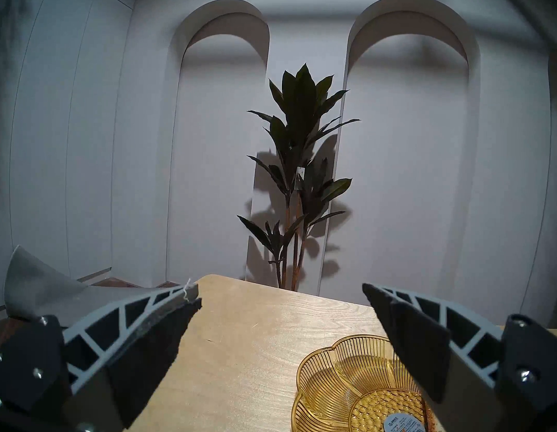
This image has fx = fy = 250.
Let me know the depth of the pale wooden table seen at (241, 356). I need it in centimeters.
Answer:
28.7 cm
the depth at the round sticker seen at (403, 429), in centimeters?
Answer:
18.7 cm
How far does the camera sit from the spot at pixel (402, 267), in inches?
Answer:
63.0 in
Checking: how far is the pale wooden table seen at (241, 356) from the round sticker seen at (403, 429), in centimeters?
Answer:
18.7 cm
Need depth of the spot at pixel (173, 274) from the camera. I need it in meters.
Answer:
2.101 m
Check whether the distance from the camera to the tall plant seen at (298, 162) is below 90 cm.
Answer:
no
